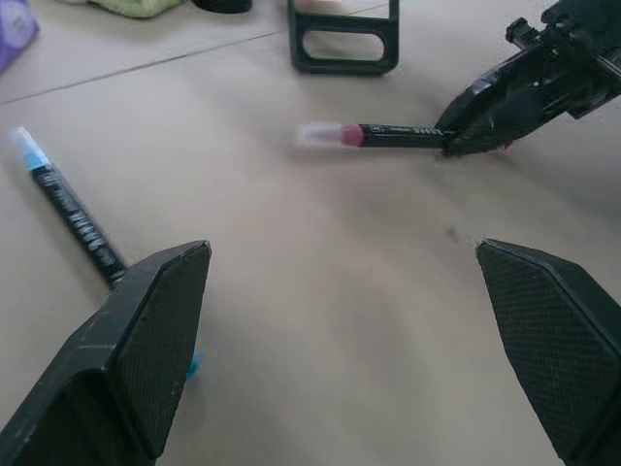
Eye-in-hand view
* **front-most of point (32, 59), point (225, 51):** point (32, 59)
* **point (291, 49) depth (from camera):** 26.4 cm
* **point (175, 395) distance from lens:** 7.5 cm
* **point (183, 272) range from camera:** 8.2 cm
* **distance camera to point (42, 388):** 5.3 cm
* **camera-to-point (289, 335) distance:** 13.4 cm
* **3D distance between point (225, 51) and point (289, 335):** 21.3 cm
